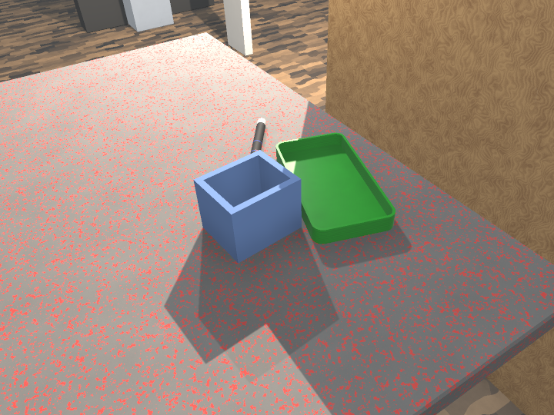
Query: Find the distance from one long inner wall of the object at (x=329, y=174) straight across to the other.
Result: 3 inches
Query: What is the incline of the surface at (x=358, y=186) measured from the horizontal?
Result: 0 degrees
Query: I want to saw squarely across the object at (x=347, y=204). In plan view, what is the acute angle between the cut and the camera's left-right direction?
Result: 12 degrees
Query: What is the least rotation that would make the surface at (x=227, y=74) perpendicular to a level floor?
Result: 90 degrees
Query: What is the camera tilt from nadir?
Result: 50 degrees
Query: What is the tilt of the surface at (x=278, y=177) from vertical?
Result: 0 degrees
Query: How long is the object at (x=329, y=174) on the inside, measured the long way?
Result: 6 inches
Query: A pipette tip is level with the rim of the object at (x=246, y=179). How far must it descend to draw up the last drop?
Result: 2 inches
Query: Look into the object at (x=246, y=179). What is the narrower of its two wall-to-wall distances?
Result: 2 inches
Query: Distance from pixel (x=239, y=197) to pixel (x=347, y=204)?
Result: 4 inches
